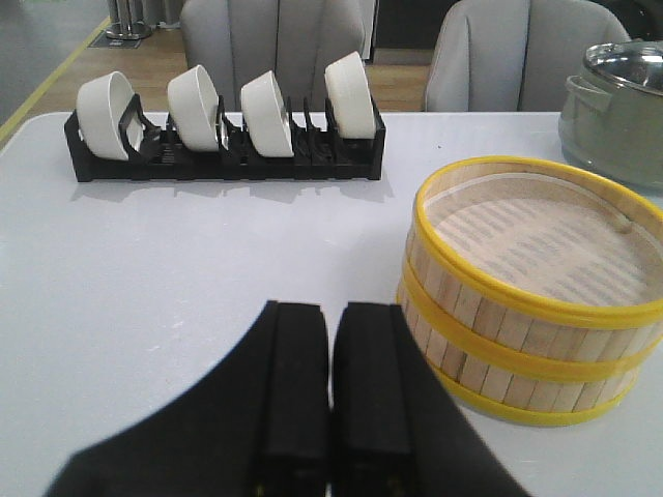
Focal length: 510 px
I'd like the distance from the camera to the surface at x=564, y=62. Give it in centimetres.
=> 105.8
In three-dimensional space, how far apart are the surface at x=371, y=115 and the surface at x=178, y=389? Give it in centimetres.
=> 41.2
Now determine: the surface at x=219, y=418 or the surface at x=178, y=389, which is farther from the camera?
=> surface at x=178, y=389
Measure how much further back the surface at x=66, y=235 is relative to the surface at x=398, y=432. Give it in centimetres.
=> 50.0
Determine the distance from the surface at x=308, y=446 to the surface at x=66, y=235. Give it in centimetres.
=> 58.3
